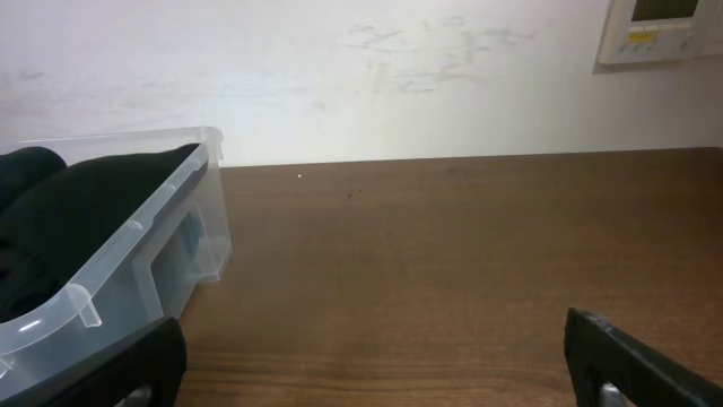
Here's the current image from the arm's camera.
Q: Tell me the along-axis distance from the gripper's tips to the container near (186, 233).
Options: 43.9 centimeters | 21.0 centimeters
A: 21.0 centimeters
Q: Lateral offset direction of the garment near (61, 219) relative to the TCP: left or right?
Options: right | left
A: left
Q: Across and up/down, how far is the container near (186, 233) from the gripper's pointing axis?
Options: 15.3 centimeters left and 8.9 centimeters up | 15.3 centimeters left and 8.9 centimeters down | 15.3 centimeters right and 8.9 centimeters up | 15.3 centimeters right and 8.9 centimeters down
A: 15.3 centimeters left and 8.9 centimeters down
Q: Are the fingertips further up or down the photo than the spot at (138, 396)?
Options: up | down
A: up
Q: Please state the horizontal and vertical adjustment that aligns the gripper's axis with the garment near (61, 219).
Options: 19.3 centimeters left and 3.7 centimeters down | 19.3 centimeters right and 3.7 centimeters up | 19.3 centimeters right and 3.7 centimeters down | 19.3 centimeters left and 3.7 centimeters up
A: 19.3 centimeters left and 3.7 centimeters down
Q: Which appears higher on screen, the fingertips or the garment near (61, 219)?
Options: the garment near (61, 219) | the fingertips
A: the garment near (61, 219)
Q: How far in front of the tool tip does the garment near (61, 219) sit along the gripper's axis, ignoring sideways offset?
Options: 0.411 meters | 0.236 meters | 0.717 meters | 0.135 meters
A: 0.135 meters
